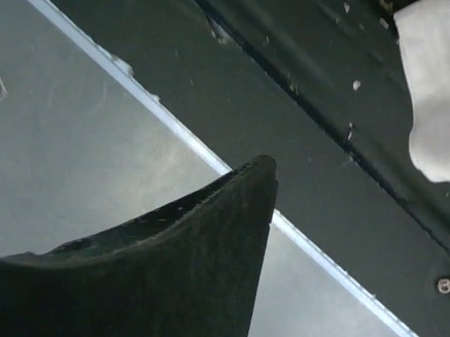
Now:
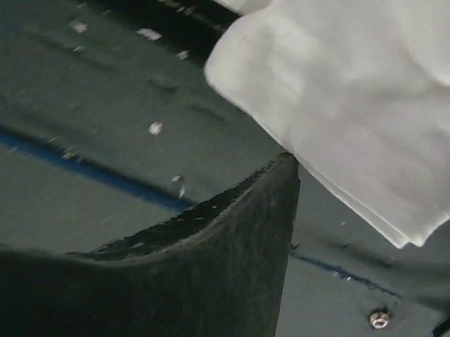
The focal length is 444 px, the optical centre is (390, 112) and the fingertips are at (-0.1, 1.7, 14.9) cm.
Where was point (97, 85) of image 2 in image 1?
[337, 47]
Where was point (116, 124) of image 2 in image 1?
[334, 75]
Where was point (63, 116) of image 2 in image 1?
[304, 60]
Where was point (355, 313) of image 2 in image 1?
[429, 274]
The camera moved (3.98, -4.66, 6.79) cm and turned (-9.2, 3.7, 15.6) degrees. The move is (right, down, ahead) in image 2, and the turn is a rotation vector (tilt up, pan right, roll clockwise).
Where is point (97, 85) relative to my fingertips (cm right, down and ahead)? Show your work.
Same point in image 1: (337, 47)
Lens distortion: small
Corrected for the turn = (337, 47) rotated by (9.2, -3.7, -15.6) degrees = (279, -7)
Shift in x = 279 - 97 = 182 px
Pixels from centre = 279 - 390 = -111 px
Depth = (focal length * move right - pixels from centre * move ahead) / shift = (444 * 3.98 - (-111) * 6.79) / 182 = (1767.12 - (-753.69)) / 182 = 2520.81 / 182 = 13.9 cm
Right of the camera = (x - centre x) * depth / focal length = (97 - 390) * 13.9 / 444 = -9.2 cm
Down from the camera = (y - centre y) * depth / focal length = (85 - 112) * 13.9 / 444 = -0.8 cm
From the fingertips = (right, down, depth) - fingertips = (-9.2, -0.8, 13.9) - (-0.1, 1.7, 14.9) = (-9.1, -2.5, -1.0) cm
Between the fingers? no
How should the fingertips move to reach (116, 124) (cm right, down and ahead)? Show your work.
Same point in image 1: (334, 75)
Lens distortion: small
Corrected for the turn = (334, 75) rotated by (9.2, -3.7, -15.6) degrees = (285, 23)
Shift in x = 285 - 116 = 169 px
Pixels from centre = 285 - 390 = -105 px
Depth = (focal length * move right - pixels from centre * move ahead) / shift = (444 * 3.98 - (-105) * 6.79) / 169 = (1767.12 - (-712.95)) / 169 = 2480.07 / 169 = 14.7 cm
Right of the camera = (x - centre x) * depth / focal length = (116 - 390) * 14.7 / 444 = -9.1 cm
Down from the camera = (y - centre y) * depth / focal length = (124 - 112) * 14.7 / 444 = 0.4 cm
From the fingertips = (right, down, depth) - fingertips = (-9.1, 0.4, 14.7) - (-0.1, 1.7, 14.9) = (-9.0, -1.3, -0.2) cm
Between the fingers? no
